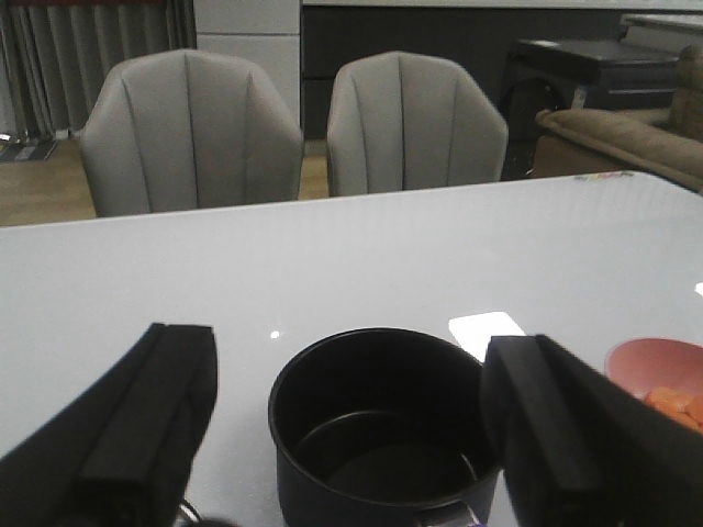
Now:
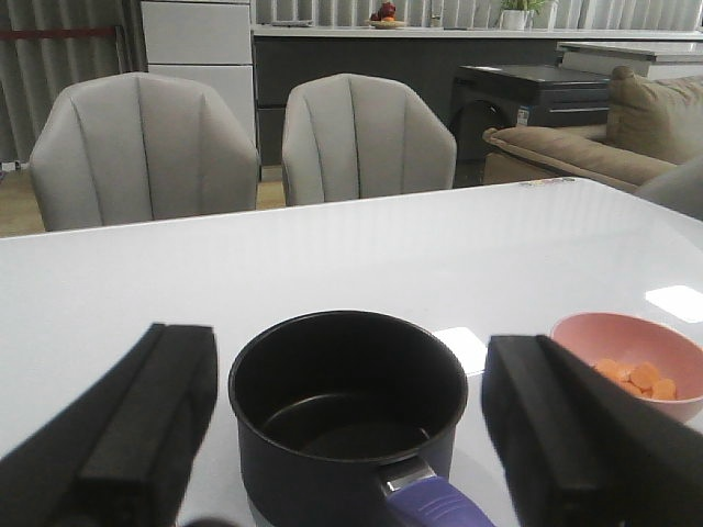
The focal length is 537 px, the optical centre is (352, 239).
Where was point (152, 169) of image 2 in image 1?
[198, 149]
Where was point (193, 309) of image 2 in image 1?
[235, 307]
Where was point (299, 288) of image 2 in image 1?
[340, 288]
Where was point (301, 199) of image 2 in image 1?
[344, 184]
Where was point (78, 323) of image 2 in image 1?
[124, 317]
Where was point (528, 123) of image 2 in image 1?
[585, 105]
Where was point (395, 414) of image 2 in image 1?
[435, 437]
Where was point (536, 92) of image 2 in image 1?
[595, 71]
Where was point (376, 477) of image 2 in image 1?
[416, 520]
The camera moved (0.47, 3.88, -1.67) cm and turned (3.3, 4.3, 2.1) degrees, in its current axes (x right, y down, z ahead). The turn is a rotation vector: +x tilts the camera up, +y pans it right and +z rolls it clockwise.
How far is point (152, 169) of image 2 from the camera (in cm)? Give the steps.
Match in image 1: (198, 149)
Lens distortion: small
With the camera's turn undone = (198, 149) rotated by (-3.3, -4.3, -2.1) degrees = (152, 185)
Parallax in y = 185 - 169 = 16 px
Pixels from centre = 185 - 239 = -54 px
Depth = (focal length · move down - pixels from centre · move ahead) / parallax = (537 · 3.88 - (-54) · (-1.67)) / 16 = (2083.56 - 90.18) / 16 = 1993.38 / 16 = 124.6 cm
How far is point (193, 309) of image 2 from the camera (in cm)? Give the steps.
Match in image 1: (235, 307)
Lens distortion: small
With the camera's turn undone = (235, 307) rotated by (-3.3, -4.3, -2.1) degrees = (194, 345)
Parallax in y = 345 - 309 = 36 px
Pixels from centre = 345 - 239 = 106 px
Depth = (focal length · move down - pixels from centre · move ahead) / parallax = (537 · 3.88 - 106 · (-1.67)) / 36 = (2083.56 - (-177.02)) / 36 = 2260.58 / 36 = 62.8 cm
